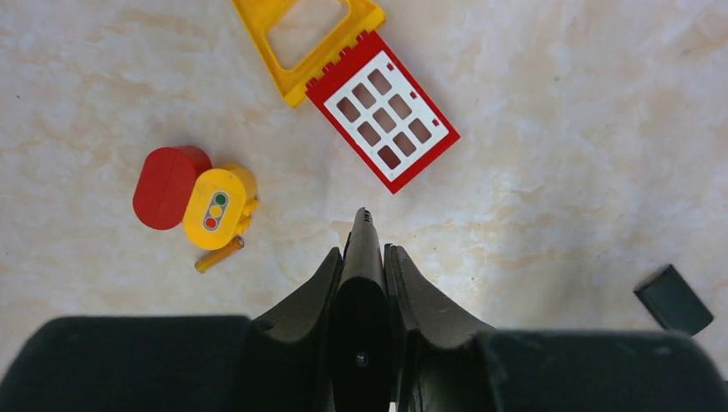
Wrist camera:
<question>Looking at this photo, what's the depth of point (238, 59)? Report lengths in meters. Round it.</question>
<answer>0.29 m.</answer>
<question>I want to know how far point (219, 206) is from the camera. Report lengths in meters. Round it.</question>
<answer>0.28 m.</answer>
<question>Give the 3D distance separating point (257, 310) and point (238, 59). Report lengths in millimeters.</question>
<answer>207 mm.</answer>
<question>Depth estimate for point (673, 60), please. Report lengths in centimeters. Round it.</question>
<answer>29 cm.</answer>
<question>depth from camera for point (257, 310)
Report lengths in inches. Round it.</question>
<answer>13 in.</answer>
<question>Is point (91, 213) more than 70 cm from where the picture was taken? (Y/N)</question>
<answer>N.</answer>
